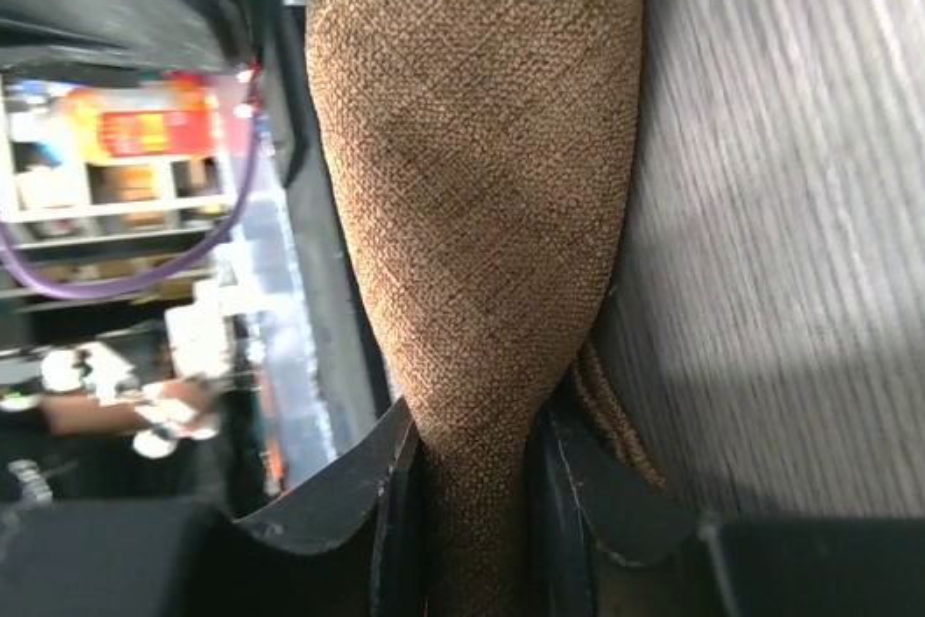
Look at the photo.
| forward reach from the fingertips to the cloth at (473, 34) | 0.01 meters |
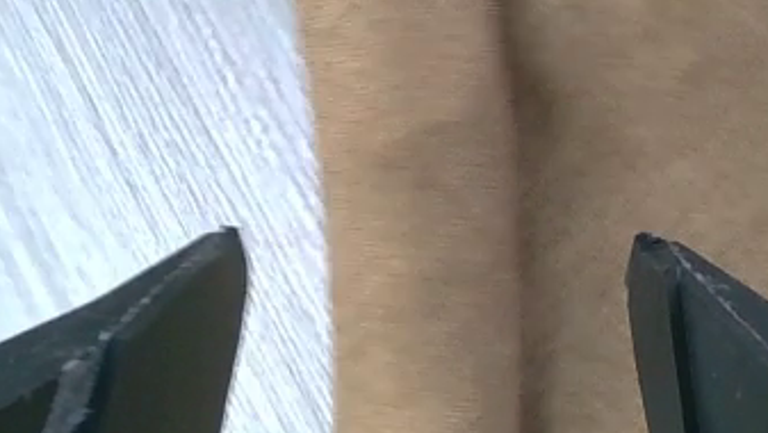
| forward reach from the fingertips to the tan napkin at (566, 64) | 0.08 meters |
